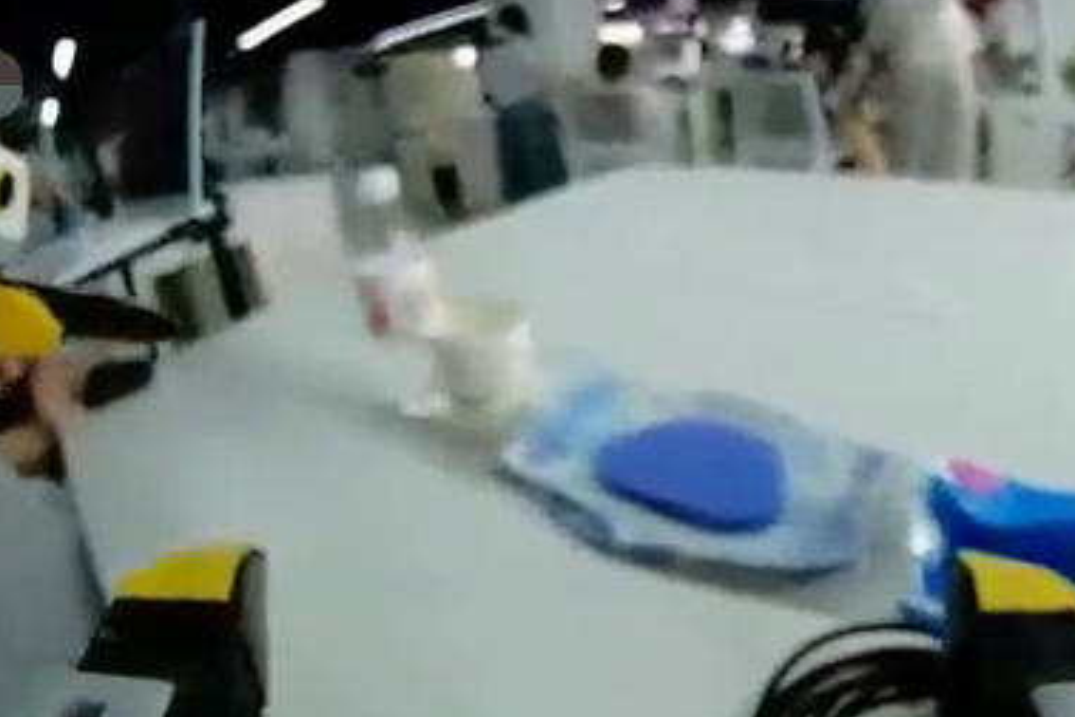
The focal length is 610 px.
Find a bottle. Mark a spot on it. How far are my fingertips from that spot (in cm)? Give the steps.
Where the fingertips would meet: pixel (647, 543), depth: about 12.8 cm
Bottle: pixel (391, 266), depth: about 38.7 cm
Forward = object depth - fingertip depth = 38.7 - 12.8 = 25.9 cm
Right of the fingertips: about -14.9 cm
Down from the fingertips: about -7.6 cm
Total distance = sqrt(forward^2 + right^2 + down^2) = sqrt(25.9^2 + (-14.9)^2 + (-7.6)^2) = 30.8 cm
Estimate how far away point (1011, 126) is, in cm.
238.3
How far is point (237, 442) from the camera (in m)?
0.403
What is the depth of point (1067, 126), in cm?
218.7
